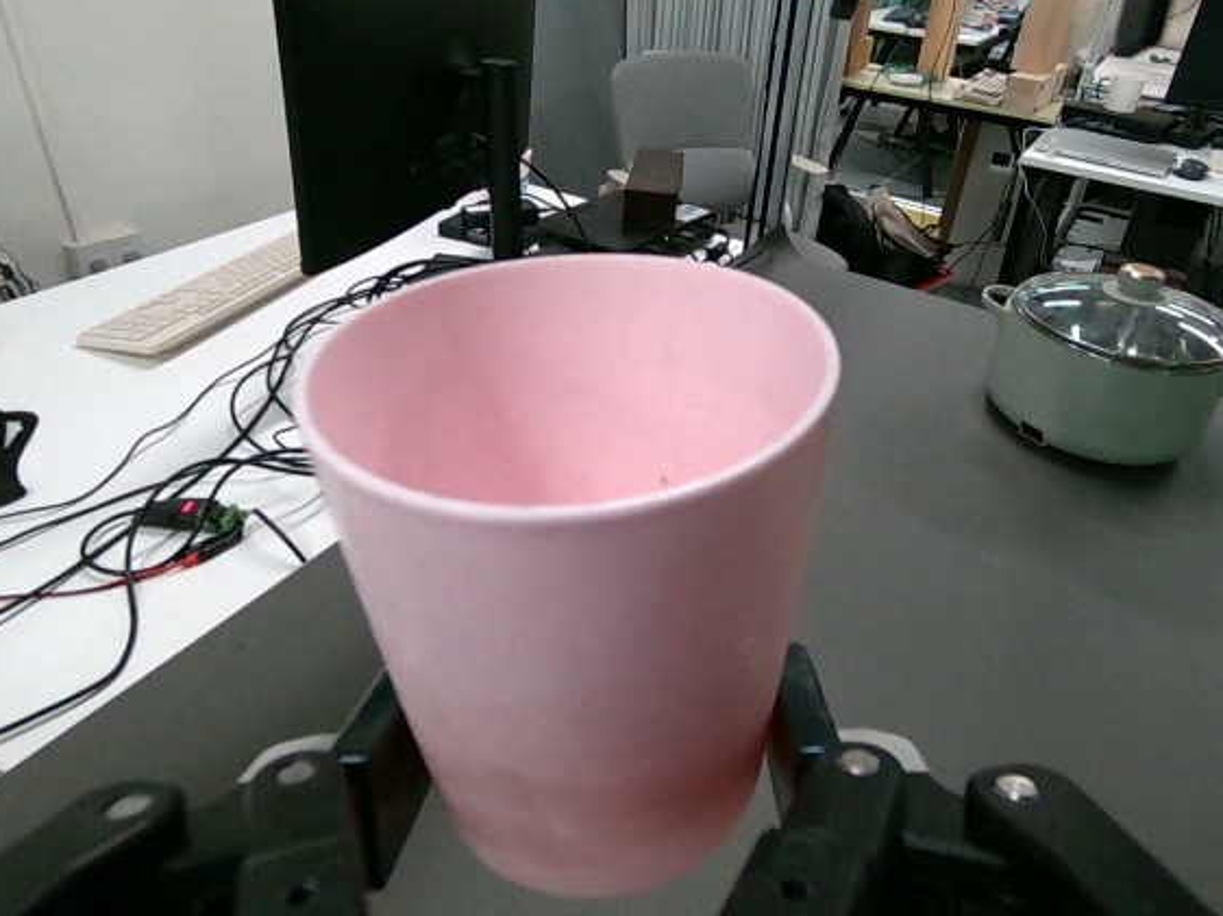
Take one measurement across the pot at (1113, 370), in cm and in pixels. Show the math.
Actual span ≈ 21.1 cm
Opposite edges: (1120, 271), (1134, 462)
Span in pixels = √((1134 − 1120)² + (462 − 271)²) = 192 px
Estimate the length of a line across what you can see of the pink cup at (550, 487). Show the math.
Actual span ≈ 9.9 cm
Opposite edges: (487, 862), (590, 255)
Span in pixels = √((590 − 487)² + (862 − 255)²) = 616 px
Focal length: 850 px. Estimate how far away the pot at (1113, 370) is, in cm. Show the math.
Distance from the camera = focal length × actual span / span in pixels = 850 × 21.1 / 192 = 93.4 cm
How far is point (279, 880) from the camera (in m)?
0.09
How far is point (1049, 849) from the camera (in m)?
0.09
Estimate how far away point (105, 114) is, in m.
2.06
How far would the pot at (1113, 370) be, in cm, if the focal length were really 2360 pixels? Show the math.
Distance from the camera = focal length × actual span / span in pixels = 2360 × 21.1 / 192 = 259.4 cm
